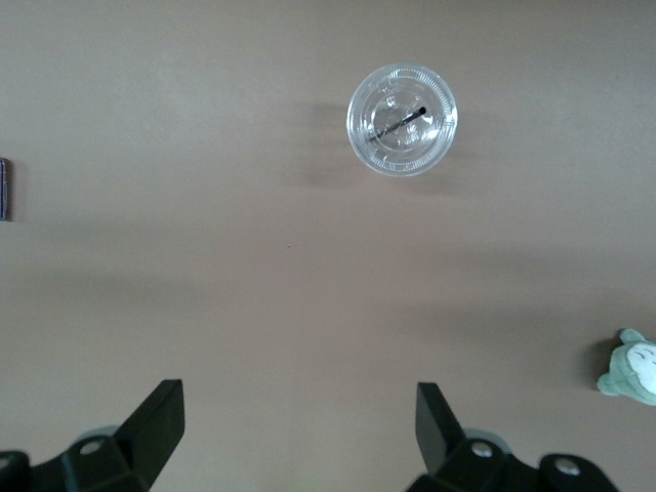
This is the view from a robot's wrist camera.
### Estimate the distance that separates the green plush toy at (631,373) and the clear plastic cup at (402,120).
42.8 centimetres

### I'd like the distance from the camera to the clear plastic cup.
35.5 centimetres

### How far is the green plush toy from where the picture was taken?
48.3 centimetres

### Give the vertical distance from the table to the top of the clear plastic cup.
17.0 centimetres

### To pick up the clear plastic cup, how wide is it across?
9.8 centimetres

